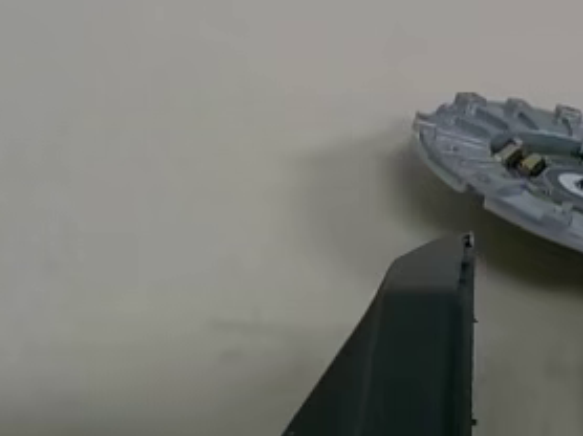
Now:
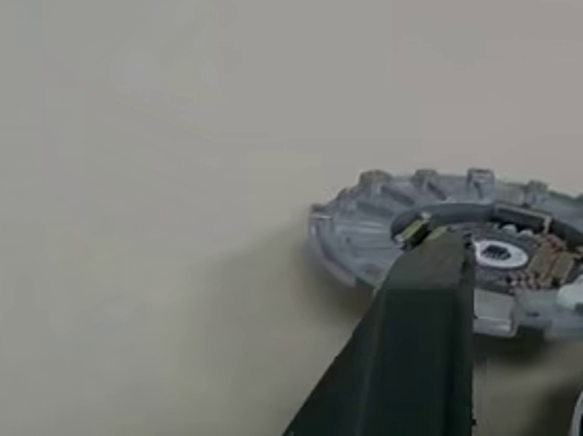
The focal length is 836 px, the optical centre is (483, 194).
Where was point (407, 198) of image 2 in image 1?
[502, 122]
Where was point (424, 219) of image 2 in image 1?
[517, 144]
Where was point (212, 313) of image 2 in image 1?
[297, 207]
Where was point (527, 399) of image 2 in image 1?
out of view
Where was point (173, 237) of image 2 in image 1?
[259, 130]
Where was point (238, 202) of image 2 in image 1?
[323, 105]
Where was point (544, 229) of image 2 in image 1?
out of view
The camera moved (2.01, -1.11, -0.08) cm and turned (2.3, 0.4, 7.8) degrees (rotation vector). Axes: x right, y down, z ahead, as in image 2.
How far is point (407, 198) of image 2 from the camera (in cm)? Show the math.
In image 1: (502, 122)
Lens distortion: small
With the camera's turn undone = (502, 122) rotated by (-2.3, -0.4, -7.8) degrees = (488, 154)
Parallax in x = 488 - 407 = 81 px
Pixels from centre = 488 - 483 = 5 px
Depth = (focal length * move right - pixels from centre * move ahead) / parallax = (836 * 2.01 - 5 * (-0.08)) / 81 = (1680.36 - (-0.4)) / 81 = 1680.76 / 81 = 20.8 cm
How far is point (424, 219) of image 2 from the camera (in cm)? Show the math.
In image 1: (517, 144)
Lens distortion: small
With the camera's turn undone = (517, 144) rotated by (-2.3, -0.4, -7.8) degrees = (506, 174)
Parallax in x = 506 - 424 = 82 px
Pixels from centre = 506 - 483 = 23 px
Depth = (focal length * move right - pixels from centre * move ahead) / parallax = (836 * 2.01 - 23 * (-0.08)) / 82 = (1680.36 - (-1.84)) / 82 = 1682.2 / 82 = 20.5 cm
